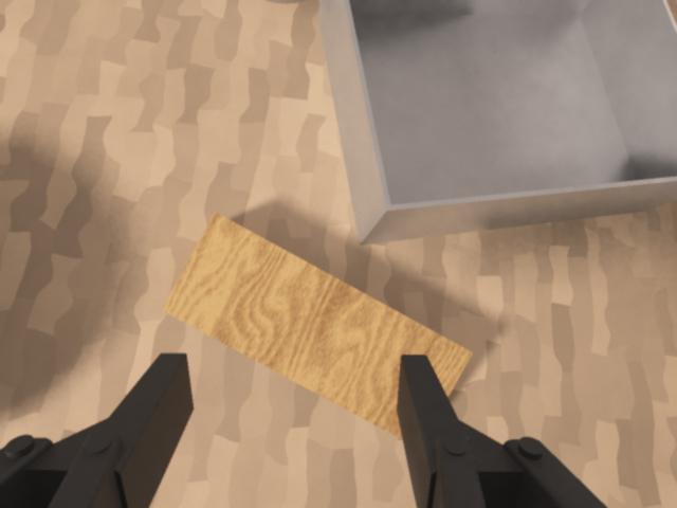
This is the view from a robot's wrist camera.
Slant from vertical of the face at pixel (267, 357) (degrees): 71
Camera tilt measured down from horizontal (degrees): 72
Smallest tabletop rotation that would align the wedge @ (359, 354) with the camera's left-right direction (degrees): 27
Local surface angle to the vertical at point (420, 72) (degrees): 90
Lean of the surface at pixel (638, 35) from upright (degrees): 0
